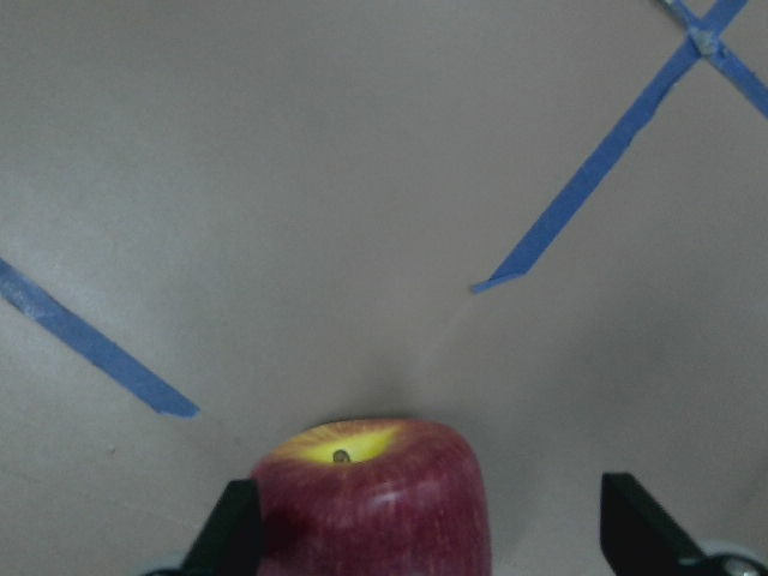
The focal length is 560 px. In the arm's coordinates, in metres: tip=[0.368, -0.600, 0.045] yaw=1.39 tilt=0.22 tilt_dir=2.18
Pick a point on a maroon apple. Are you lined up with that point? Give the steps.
Maroon apple: at (366, 497)
Spot straight below the gripper: (427, 488)
Offset right in the picture ~ -0.017 m
Offset up in the picture ~ 0.000 m
Picture right, in the arm's axes = (cos(yaw), sin(yaw)) = (cos(1.39), sin(1.39)) = (0.180, 0.984)
Picture up, in the arm's axes = (-sin(yaw), cos(yaw)) = (-0.984, 0.180)
Move = offset right * picture right + offset up * picture up = -0.017 * (0.180, 0.984) + 0.000 * (-0.984, 0.180) = (-0.003, -0.017) m
New position = tip + move = (0.368, -0.600) + (-0.003, -0.017) = (0.365, -0.617) m
Length of the move = sqrt((-0.003)**2 + (-0.017)**2) = 0.017 m
Lined up (within 0.02 m)? 0.017 < 0.02, so yes
